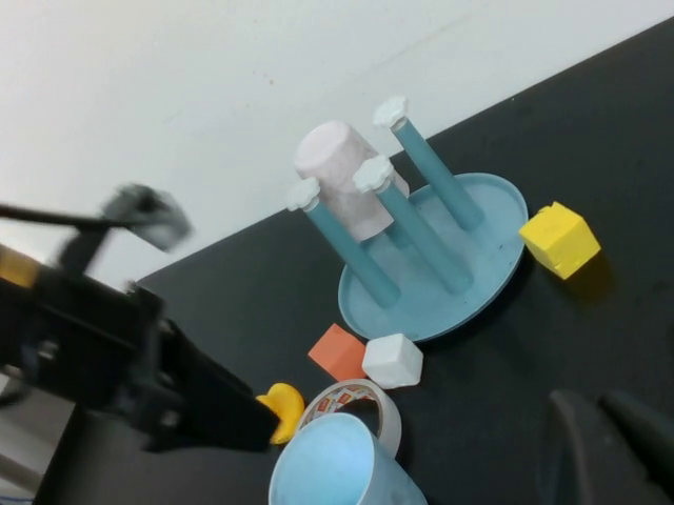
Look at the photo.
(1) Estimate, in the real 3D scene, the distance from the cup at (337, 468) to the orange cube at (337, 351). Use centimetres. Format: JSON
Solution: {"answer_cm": 10.4}
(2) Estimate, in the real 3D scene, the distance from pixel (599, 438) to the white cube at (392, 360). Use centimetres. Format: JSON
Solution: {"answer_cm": 29.6}
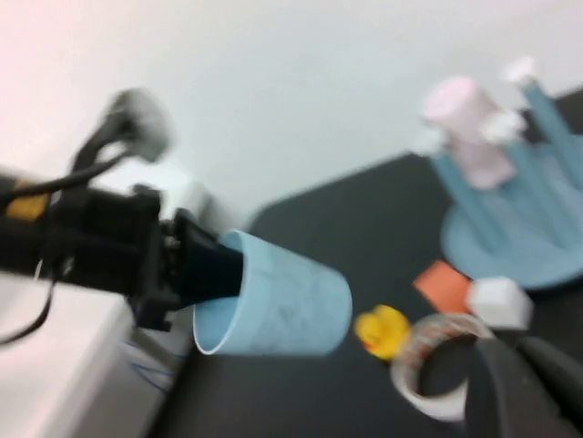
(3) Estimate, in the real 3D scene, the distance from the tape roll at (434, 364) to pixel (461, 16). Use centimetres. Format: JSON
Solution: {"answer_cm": 32.7}
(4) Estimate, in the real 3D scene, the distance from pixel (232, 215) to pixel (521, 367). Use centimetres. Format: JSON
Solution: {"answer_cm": 85.2}
